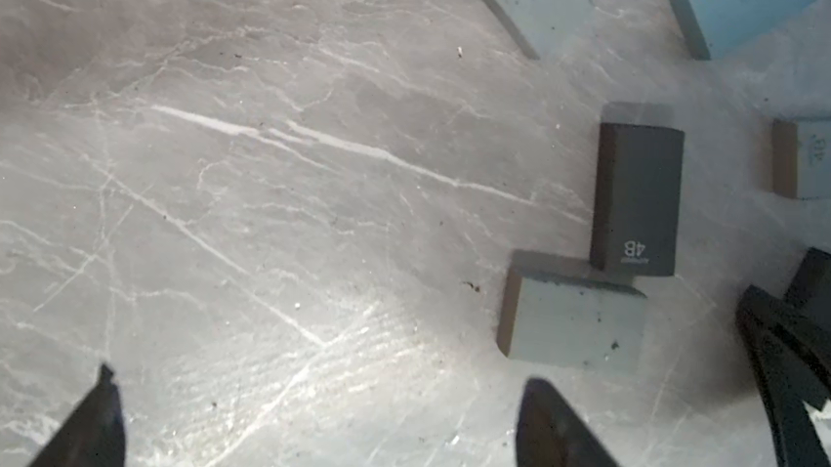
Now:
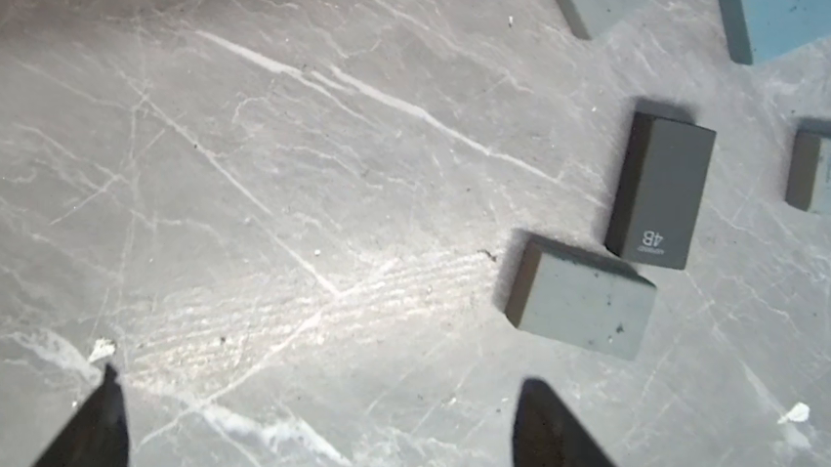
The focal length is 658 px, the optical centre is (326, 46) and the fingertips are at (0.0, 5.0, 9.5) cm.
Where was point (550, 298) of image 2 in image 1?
[537, 321]
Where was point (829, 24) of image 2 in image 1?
[785, 8]
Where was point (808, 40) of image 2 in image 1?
[768, 26]
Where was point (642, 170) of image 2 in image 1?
[612, 180]
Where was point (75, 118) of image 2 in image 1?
[46, 206]
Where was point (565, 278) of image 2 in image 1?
[550, 300]
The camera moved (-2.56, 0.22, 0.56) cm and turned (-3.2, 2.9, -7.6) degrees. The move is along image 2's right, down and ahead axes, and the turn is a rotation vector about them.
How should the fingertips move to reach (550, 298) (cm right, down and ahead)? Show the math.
In image 1: (537, 321)
Lens distortion: small
Without the rotation = (537, 321) rotated by (3.2, -2.9, 7.6) degrees = (462, 298)
Disparity in x = 462 - 550 = -88 px
Pixels from centre = 462 - 326 = 136 px
Depth = (focal length * move right - pixels from centre * move ahead) / disparity = (658 * (-2.56) - 136 * 0.56) / (-88) = (-1684.48 - 76.16) / (-88) = -1760.64 / (-88) = 20.0 cm
Right of the camera ~ 6.8 cm
Down from the camera ~ 7.2 cm
Offset = (right, down, depth) - fingertips = (6.8, 7.2, 20.0) - (0.0, 5.0, 9.5) = (6.8, 2.2, 10.5) cm
Would the fingertips close on that exact spot? no
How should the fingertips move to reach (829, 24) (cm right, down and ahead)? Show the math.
In image 1: (785, 8)
Lens distortion: small
Without the rotation = (785, 8) rotated by (3.2, -2.9, 7.6) degrees = (741, 30)
Disparity in x = 741 - 829 = -88 px
Pixels from centre = 741 - 326 = 415 px
Depth = (focal length * move right - pixels from centre * move ahead) / disparity = (658 * (-2.56) - 415 * 0.56) / (-88) = (-1684.48 - 232.4) / (-88) = -1916.88 / (-88) = 21.8 cm
Right of the camera = (x - centre x) * depth / focal length = (829 - 326) * 21.8 / 658 = 16.7 cm
Down from the camera = (y - centre y) * depth / focal length = (24 - 46) * 21.8 / 658 = -0.7 cm
Offset = (right, down, depth) - fingertips = (16.7, -0.7, 21.8) - (0.0, 5.0, 9.5) = (16.7, -5.7, 12.3) cm
Would the fingertips close on that exact spot? no
